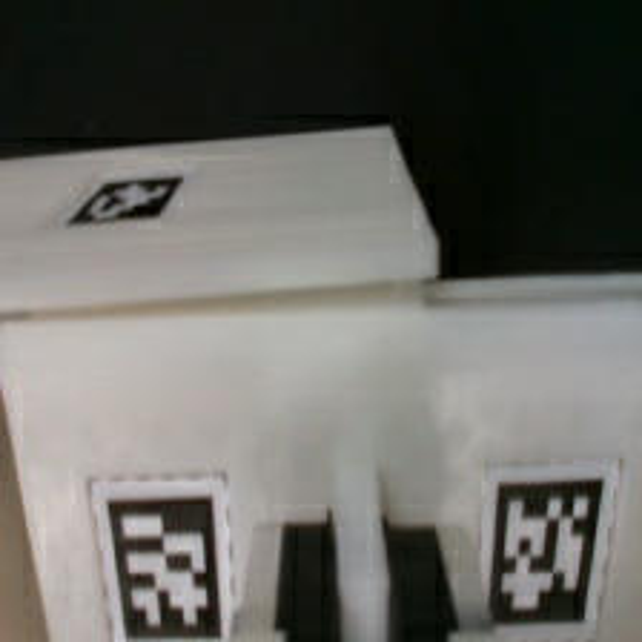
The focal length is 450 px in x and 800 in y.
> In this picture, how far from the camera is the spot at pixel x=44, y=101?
0.13 meters or so.
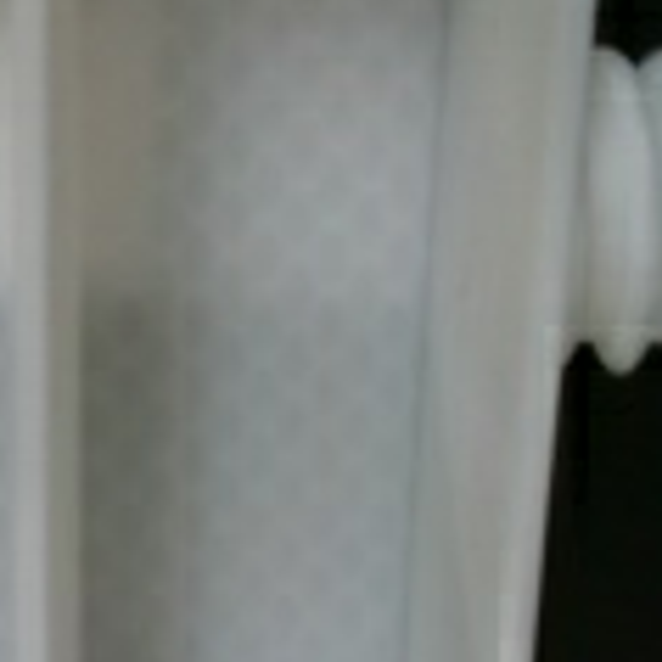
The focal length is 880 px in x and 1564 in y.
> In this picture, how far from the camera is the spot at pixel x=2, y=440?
0.14 meters or so.
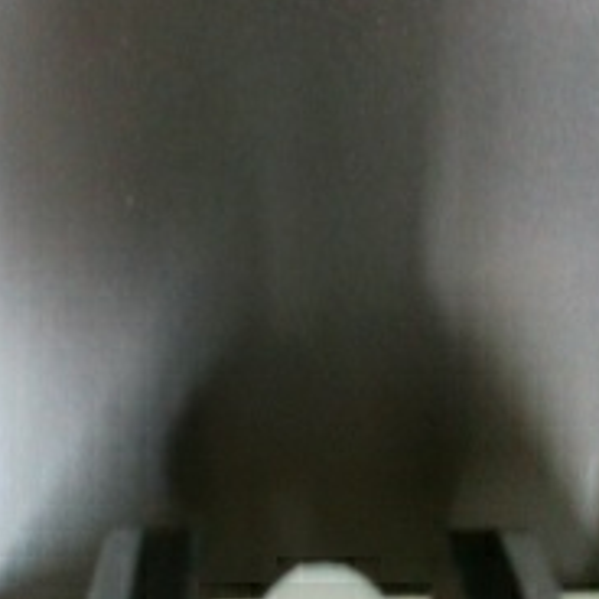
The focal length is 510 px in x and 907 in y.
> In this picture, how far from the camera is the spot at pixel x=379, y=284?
0.08 meters or so.
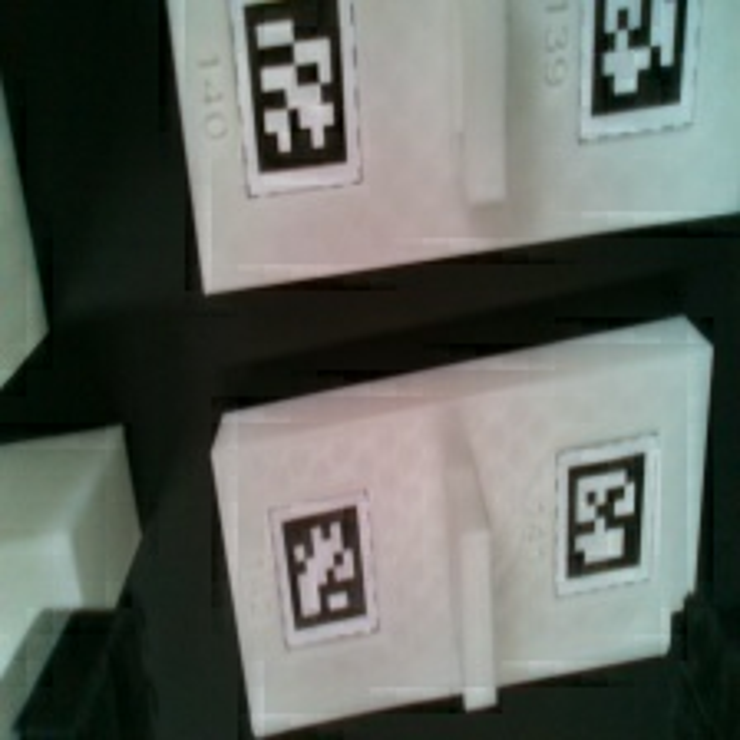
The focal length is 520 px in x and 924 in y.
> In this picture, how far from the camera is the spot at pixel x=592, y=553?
0.14 meters or so.
